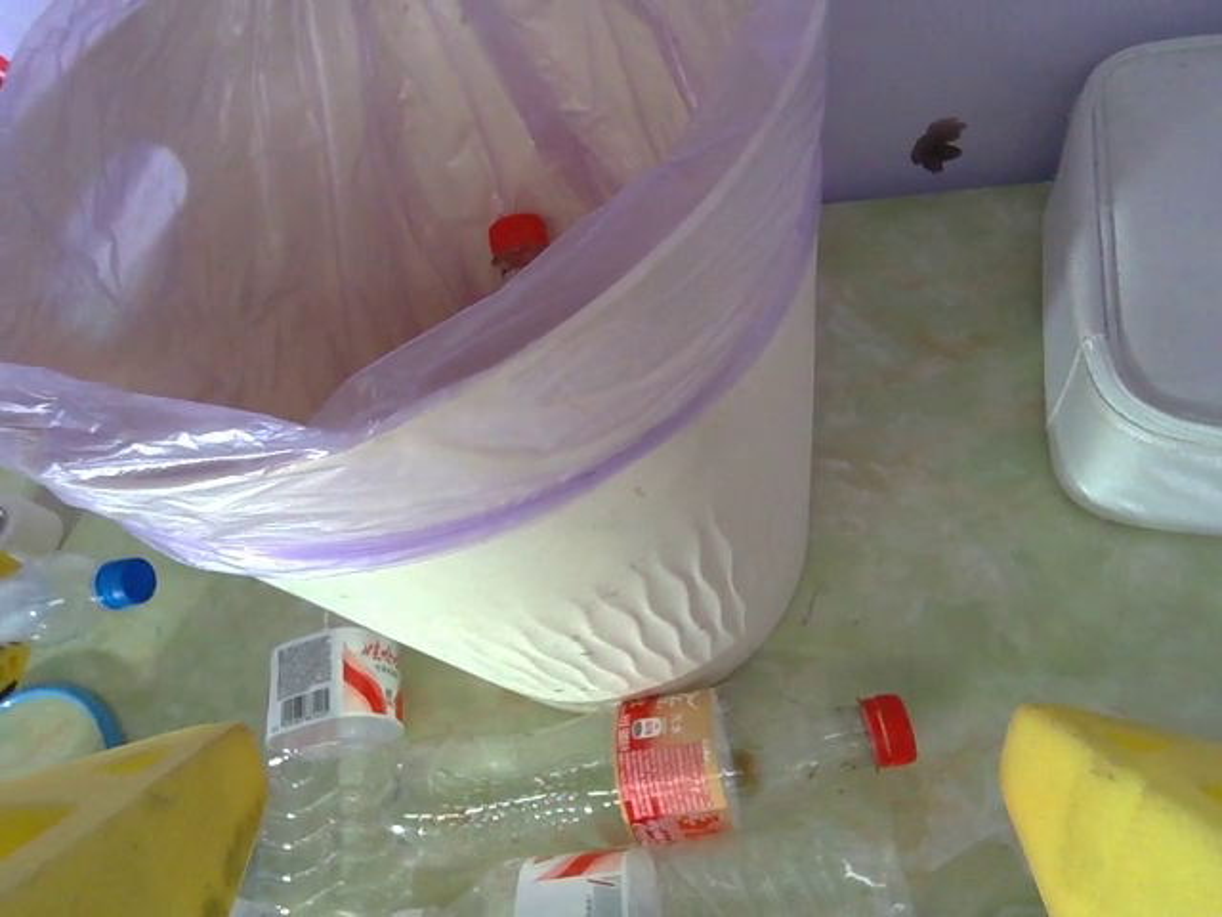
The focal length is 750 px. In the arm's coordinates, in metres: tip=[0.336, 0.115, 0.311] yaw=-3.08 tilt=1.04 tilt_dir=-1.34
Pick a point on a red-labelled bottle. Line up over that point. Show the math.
Red-labelled bottle: at (678, 767)
Going straight down, the gripper lands at: (807, 888)
Error right in the image ≈ -0.042 m
Error up in the image ≈ 0.044 m
Image right, in the arm's axes = (cos(yaw), sin(yaw)) = (cos(-3.08), sin(-3.08)) = (-0.998, -0.062)
Image up, in the arm's axes = (-sin(yaw), cos(yaw)) = (0.062, -0.998)
Move = error right × image right + error up × image up = -0.042 × (-0.998, -0.062) + 0.044 × (0.062, -0.998) = (0.045, -0.041) m
Target = tip + move = (0.336, 0.115) + (0.045, -0.041) = (0.381, 0.074) m
Length of the move = √(0.045² + (-0.041)²) = 0.061 m
Lined up already (within 0.02 m)? 0.061 ≥ 0.02, so no
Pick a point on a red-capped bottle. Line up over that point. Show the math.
Red-capped bottle: at (518, 234)
Going straight down, the gripper lands at: (807, 888)
Error right in the image ≈ -0.091 m
Error up in the image ≈ 0.287 m
Image right, in the arm's axes = (cos(yaw), sin(yaw)) = (cos(-3.08), sin(-3.08)) = (-0.998, -0.062)
Image up, in the arm's axes = (-sin(yaw), cos(yaw)) = (0.062, -0.998)
Move = error right × image right + error up × image up = -0.091 × (-0.998, -0.062) + 0.287 × (0.062, -0.998) = (0.109, -0.281) m
Target = tip + move = (0.336, 0.115) + (0.109, -0.281) = (0.445, -0.166) m
Length of the move = √(0.109² + (-0.281)²) = 0.301 m
Lined up already (within 0.02 m)? 0.301 ≥ 0.02, so no
